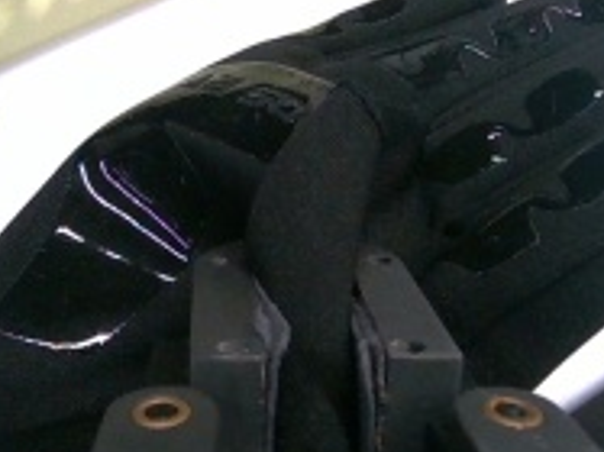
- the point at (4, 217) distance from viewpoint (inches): 8
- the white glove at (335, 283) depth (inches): no white glove in this image
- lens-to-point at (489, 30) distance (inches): 7
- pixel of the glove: (453, 117)
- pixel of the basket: no basket in this image
